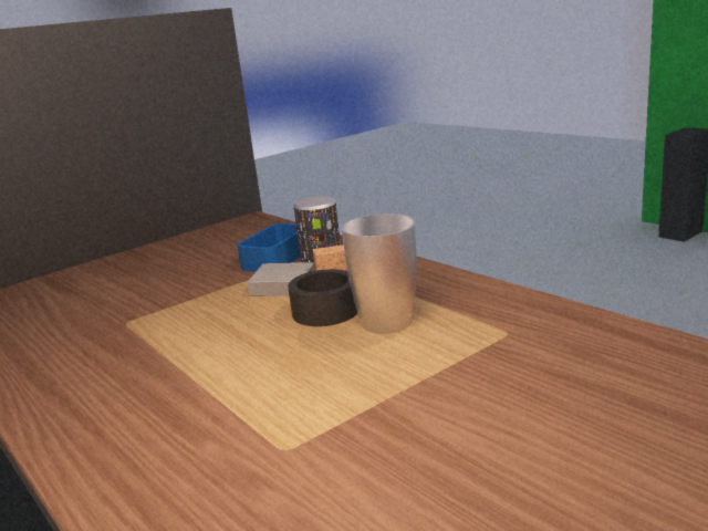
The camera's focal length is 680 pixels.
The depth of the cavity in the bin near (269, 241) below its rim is 39 mm.
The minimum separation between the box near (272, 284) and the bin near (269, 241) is 17 mm.
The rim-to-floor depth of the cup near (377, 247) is 142 mm.
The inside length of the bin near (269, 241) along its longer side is 122 mm.
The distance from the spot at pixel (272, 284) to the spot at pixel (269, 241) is 224 mm.
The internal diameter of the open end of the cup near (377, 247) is 92 mm.
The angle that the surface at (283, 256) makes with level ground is 90°.
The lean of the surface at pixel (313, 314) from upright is 0°.
